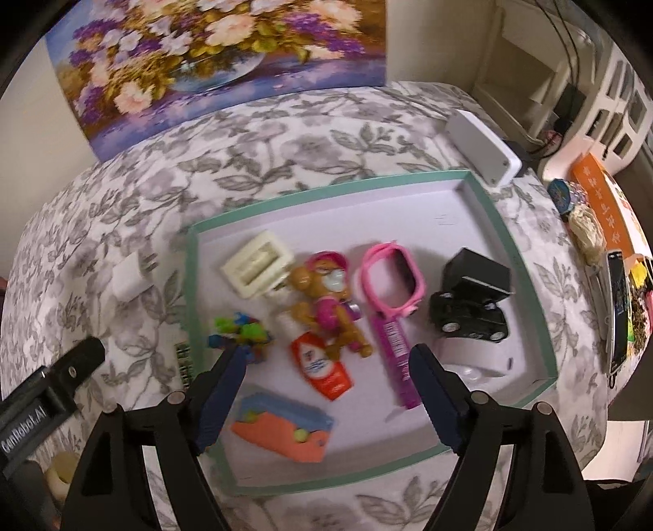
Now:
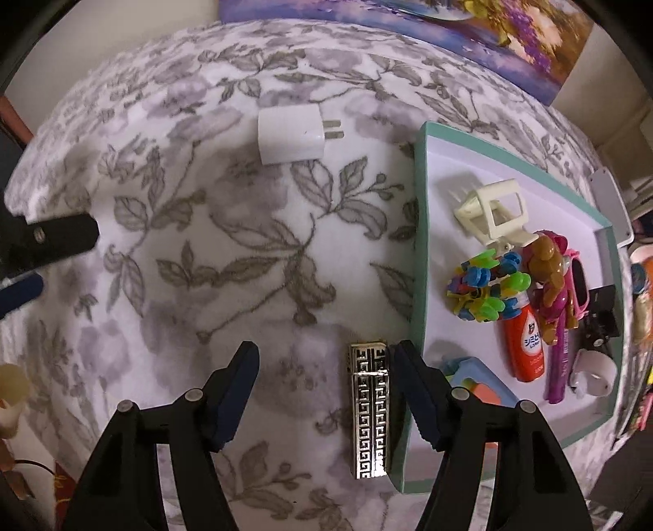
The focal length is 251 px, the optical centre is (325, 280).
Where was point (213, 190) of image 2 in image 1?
[112, 325]
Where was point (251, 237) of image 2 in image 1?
[133, 349]
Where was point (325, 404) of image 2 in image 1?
hidden
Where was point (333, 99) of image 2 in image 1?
[157, 228]
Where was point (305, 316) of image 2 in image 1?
[165, 388]
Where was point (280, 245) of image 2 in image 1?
[145, 350]
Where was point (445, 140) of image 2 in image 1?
[215, 227]
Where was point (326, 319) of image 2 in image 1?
[174, 387]
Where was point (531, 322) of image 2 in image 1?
[308, 350]
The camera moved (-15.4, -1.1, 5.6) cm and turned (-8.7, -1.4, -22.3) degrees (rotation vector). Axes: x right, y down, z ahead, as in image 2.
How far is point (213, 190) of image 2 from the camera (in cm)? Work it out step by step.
Match in image 1: (112, 325)
Lens distortion: too large to triangulate
Depth ≈ 15.2 cm
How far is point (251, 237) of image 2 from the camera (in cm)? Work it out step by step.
Match in image 1: (133, 349)
Lens distortion: too large to triangulate
Depth ≈ 14.6 cm
